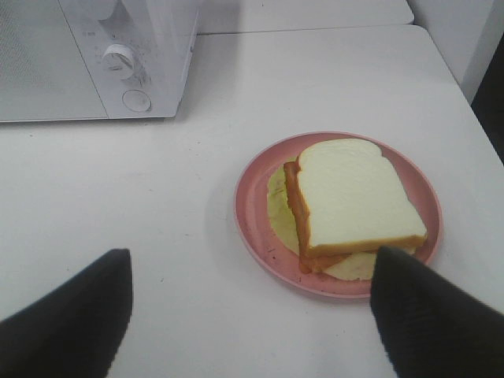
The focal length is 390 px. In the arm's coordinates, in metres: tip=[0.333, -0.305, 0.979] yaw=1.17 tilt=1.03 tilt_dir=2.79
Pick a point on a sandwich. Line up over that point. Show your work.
Sandwich: pixel (354, 201)
Going straight down, the gripper lands: below the image
Offset right in the image ≈ 0.091 m
Offset up in the image ≈ 0.164 m
Image right, in the arm's axes = (cos(yaw), sin(yaw)) = (cos(1.17), sin(1.17)) = (0.390, 0.921)
Image up, in the arm's axes = (-sin(yaw), cos(yaw)) = (-0.921, 0.390)
Move = offset right × image right + offset up × image up = 0.091 × (0.390, 0.921) + 0.164 × (-0.921, 0.390) = (-0.116, 0.148) m
New position = tip + move = (0.333, -0.305) + (-0.116, 0.148) = (0.217, -0.157) m
Length of the move = √((-0.116)² + 0.148²) = 0.188 m
Lined up to begin with (within 0.02 m)? 0.188 ≥ 0.02, so no
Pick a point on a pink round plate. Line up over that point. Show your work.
Pink round plate: pixel (252, 209)
Going straight down, the gripper lands: below the image
Offset right in the image ≈ -0.009 m
Offset up in the image ≈ 0.184 m
Image right, in the arm's axes = (cos(yaw), sin(yaw)) = (cos(1.17), sin(1.17)) = (0.390, 0.921)
Image up, in the arm's axes = (-sin(yaw), cos(yaw)) = (-0.921, 0.390)
Move = offset right × image right + offset up × image up = -0.009 × (0.390, 0.921) + 0.184 × (-0.921, 0.390) = (-0.173, 0.063) m
New position = tip + move = (0.333, -0.305) + (-0.173, 0.063) = (0.160, -0.242) m
Length of the move = √((-0.173)² + 0.063²) = 0.184 m
Lined up to begin with (within 0.02 m)? 0.184 ≥ 0.02, so no
